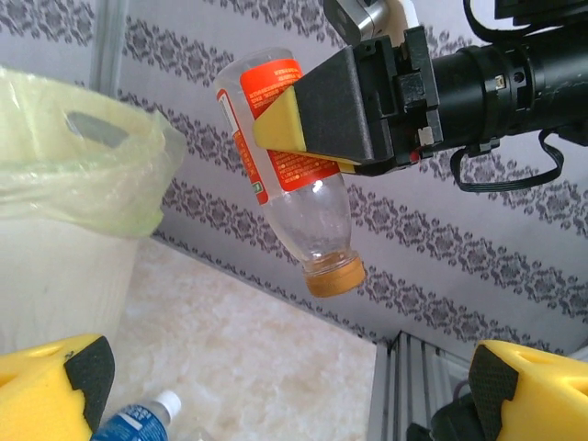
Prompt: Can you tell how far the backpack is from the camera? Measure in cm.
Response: I can't see the backpack here.

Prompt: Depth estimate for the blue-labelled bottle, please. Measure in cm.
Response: About 33.6 cm

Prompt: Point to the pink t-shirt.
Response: This photo doesn't show any pink t-shirt.

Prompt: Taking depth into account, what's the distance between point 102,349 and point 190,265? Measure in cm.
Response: About 61.5 cm

